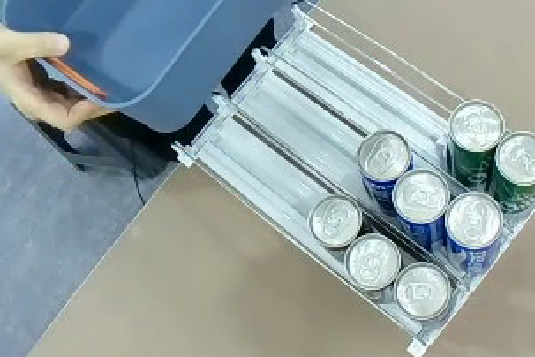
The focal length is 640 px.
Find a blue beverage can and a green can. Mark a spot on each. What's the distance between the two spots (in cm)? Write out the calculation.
Blue beverage can: at (421, 191), depth ≈ 56.2 cm
Green can: at (475, 121), depth ≈ 56.8 cm
Offset across the image ≈ 8.5 cm
Depth offset = 56.8 − 56.2 = 0.6 cm
Straight-line distance = √(offset across the image² + depth offset²) = √(8.5² + 0.6²) = 8.5 cm
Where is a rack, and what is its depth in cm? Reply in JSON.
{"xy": [279, 145], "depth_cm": 75.7}
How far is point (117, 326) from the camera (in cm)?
75.0
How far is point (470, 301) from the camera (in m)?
0.666
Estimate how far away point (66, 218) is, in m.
1.830
